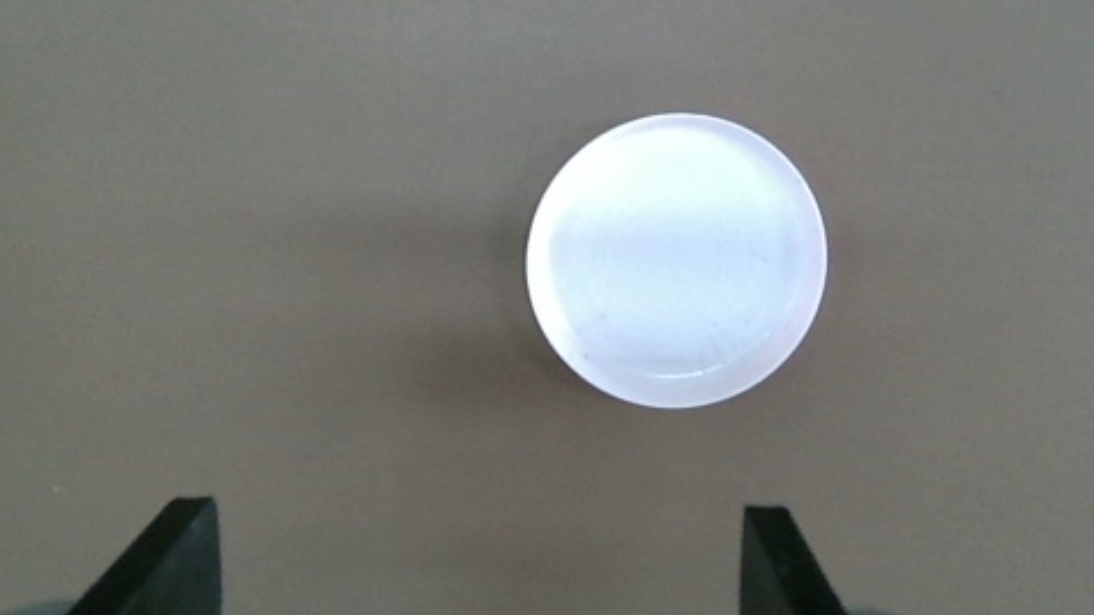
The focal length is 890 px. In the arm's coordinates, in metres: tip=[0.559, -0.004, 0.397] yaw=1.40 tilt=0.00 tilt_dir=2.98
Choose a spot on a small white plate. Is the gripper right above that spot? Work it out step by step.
Small white plate: pixel (675, 249)
Where the gripper would land: (524, 224)
Gap right in the picture ≈ 0.095 m
Gap up in the picture ≈ -0.017 m
Picture right, in the arm's axes = (cos(yaw), sin(yaw)) = (cos(1.40), sin(1.40)) = (0.170, 0.985)
Picture up, in the arm's axes = (-sin(yaw), cos(yaw)) = (-0.985, 0.170)
Move = gap right · picture right + gap up · picture up = 0.095 · (0.170, 0.985) + (-0.017) · (-0.985, 0.170) = (0.033, 0.091) m
New position = tip + move = (0.559, -0.004) + (0.033, 0.091) = (0.592, 0.087) m
Distance to move = √(0.033² + 0.091²) = 0.097 m
Lined up (within 0.02 m)? 0.097 ≥ 0.02, so no
